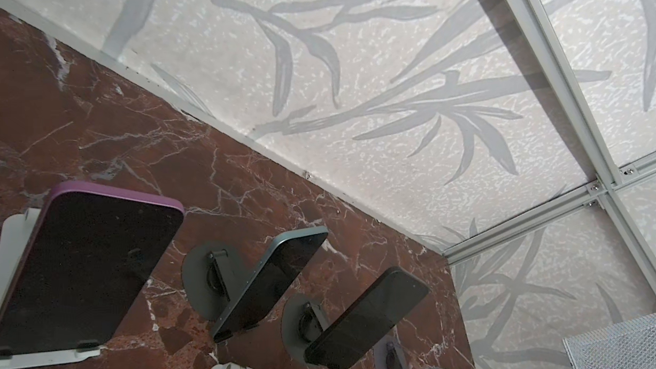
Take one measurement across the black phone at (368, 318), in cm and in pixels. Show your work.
True span ≈ 14.8 cm
Endpoints: (321, 365), (413, 276)
Span in pixels = √((413 - 321)² + (365 - 276)²) = 128 px
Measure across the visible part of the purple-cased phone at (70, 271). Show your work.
True span ≈ 7.8 cm
Endpoints: (24, 251), (135, 299)
Span in pixels = √((135 - 24)² + (299 - 251)²) = 121 px
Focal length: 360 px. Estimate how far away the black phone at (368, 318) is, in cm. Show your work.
Distance = focal length × true span / span in pixels = 360 × 14.8 / 128 = 41.6 cm
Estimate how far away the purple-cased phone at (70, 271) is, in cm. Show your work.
Distance = focal length × true span / span in pixels = 360 × 7.8 / 121 = 23.2 cm
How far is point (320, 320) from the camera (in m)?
0.45
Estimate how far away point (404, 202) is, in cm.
76.2
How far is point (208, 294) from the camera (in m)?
0.38
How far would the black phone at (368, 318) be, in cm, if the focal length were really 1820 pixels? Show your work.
Distance = focal length × true span / span in pixels = 1820 × 14.8 / 128 = 210.4 cm
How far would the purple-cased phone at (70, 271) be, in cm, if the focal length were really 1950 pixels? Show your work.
Distance = focal length × true span / span in pixels = 1950 × 7.8 / 121 = 125.7 cm
